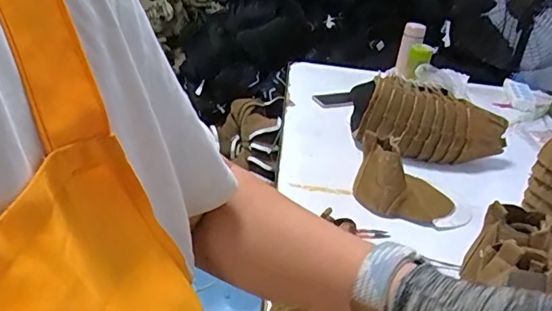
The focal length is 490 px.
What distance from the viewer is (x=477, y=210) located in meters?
1.11

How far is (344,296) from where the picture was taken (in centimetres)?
32.8

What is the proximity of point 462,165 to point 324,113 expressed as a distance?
17.27 inches

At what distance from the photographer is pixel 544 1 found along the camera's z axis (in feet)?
6.62

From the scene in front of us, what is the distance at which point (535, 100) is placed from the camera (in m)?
1.74

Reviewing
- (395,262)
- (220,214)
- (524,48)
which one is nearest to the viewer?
(395,262)

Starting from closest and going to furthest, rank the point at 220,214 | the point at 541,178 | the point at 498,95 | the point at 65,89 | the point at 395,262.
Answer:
the point at 65,89 → the point at 395,262 → the point at 220,214 → the point at 541,178 → the point at 498,95

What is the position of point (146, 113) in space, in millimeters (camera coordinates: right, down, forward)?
(-70, -23, 264)

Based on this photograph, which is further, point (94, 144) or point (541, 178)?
point (541, 178)

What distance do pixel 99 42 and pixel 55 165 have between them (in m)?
0.07

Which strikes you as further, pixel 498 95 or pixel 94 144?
pixel 498 95

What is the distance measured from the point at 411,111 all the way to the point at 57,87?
1.14 m

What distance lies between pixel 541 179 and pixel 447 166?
0.35 meters

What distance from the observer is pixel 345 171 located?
1.48m

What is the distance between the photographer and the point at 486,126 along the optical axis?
123.6cm

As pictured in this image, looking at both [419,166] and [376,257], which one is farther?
[419,166]

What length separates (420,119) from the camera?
1.26 m

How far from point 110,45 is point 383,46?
2.65 metres

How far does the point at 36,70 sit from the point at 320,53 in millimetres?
2767

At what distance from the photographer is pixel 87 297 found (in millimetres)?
207

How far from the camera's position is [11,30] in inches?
7.82

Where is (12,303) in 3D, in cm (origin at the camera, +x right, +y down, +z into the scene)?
(-9.6, 5.4, 18.0)

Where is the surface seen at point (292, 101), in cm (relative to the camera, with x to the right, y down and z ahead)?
(5.4, -17.4, 158.7)
